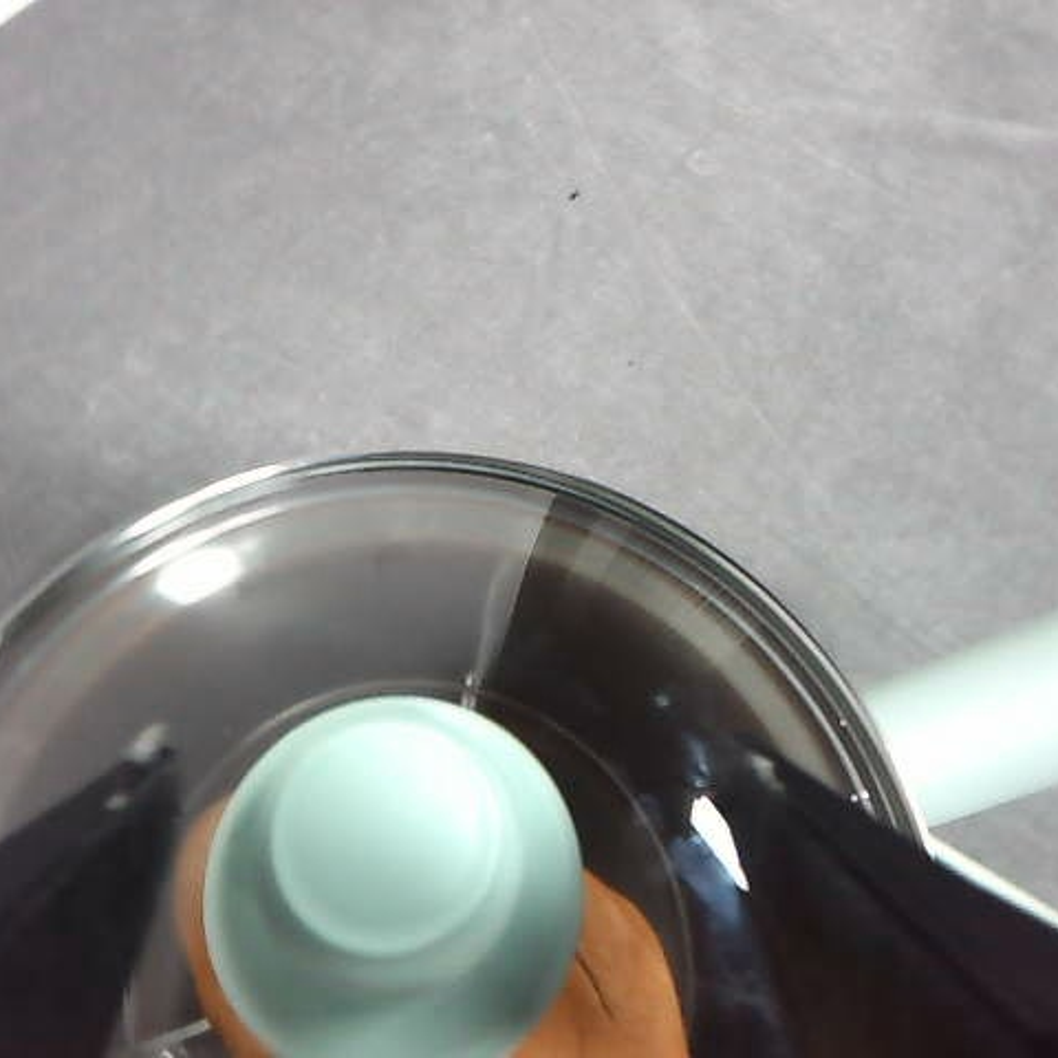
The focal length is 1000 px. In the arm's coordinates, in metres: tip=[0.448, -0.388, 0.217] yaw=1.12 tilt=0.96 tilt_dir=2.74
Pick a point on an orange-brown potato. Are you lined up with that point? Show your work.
Orange-brown potato: at (618, 986)
Where the gripper would land if lowered straight down: (458, 770)
Offset right in the image ≈ 0.020 m
Offset up in the image ≈ -0.017 m
Image right, in the arm's axes = (cos(yaw), sin(yaw)) = (cos(1.12), sin(1.12)) = (0.436, 0.900)
Image up, in the arm's axes = (-sin(yaw), cos(yaw)) = (-0.900, 0.436)
Move = offset right × image right + offset up × image up = 0.020 × (0.436, 0.900) + (-0.017) × (-0.900, 0.436) = (0.024, 0.011) m
New position = tip + move = (0.448, -0.388) + (0.024, 0.011) = (0.472, -0.377) m
Distance to move = √(0.024² + 0.011²) = 0.026 m
Lined up (within 0.02 m)? 0.026 ≥ 0.02, so no
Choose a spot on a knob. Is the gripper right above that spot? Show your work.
Knob: at (389, 871)
Where the gripper would land if lowered straight down: (458, 770)
Offset right in the image ≈ -0.007 m
Offset up in the image ≈ -0.015 m
Image right, in the arm's axes = (cos(yaw), sin(yaw)) = (cos(1.12), sin(1.12)) = (0.436, 0.900)
Image up, in the arm's axes = (-sin(yaw), cos(yaw)) = (-0.900, 0.436)
Move = offset right × image right + offset up × image up = -0.007 × (0.436, 0.900) + (-0.015) × (-0.900, 0.436) = (0.010, -0.013) m
New position = tip + move = (0.448, -0.388) + (0.010, -0.013) = (0.458, -0.401) m
Distance to move = √(0.010² + (-0.013)²) = 0.016 m
Lined up (within 0.02 m)? 0.016 < 0.02, so yes
